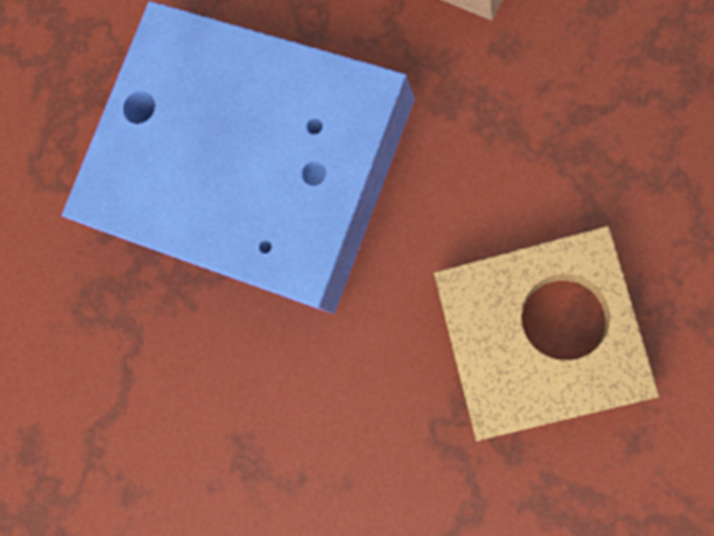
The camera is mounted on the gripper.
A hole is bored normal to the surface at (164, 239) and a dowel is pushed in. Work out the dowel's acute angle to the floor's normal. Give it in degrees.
0
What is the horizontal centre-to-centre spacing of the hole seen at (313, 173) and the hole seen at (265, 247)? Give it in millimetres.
43
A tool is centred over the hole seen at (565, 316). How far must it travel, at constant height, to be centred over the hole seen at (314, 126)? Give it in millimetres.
151
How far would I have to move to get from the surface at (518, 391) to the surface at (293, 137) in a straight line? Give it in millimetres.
163
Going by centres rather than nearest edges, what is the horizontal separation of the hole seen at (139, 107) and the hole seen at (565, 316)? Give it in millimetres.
238
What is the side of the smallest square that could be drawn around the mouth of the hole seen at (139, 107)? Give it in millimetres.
18
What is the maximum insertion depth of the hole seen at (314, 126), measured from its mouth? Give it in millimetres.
14
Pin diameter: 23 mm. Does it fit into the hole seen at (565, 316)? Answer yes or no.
yes
